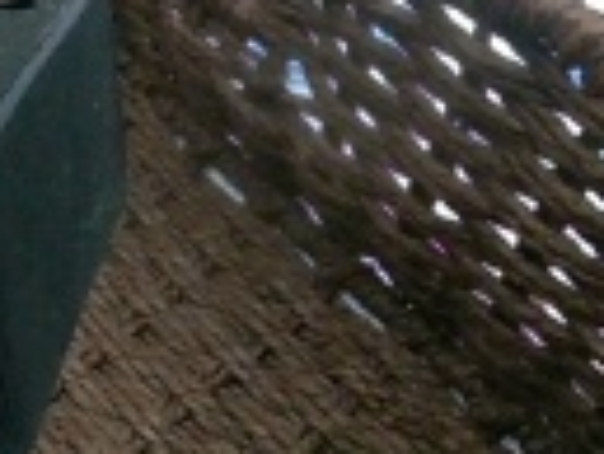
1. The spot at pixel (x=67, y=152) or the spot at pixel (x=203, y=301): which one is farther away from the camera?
the spot at pixel (x=203, y=301)
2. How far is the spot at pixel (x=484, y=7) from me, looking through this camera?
0.17 meters
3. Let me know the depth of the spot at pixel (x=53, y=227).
0.09 meters
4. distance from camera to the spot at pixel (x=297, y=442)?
0.24 meters
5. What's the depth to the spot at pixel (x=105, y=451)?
0.24 meters
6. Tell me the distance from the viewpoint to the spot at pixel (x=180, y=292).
0.26 meters
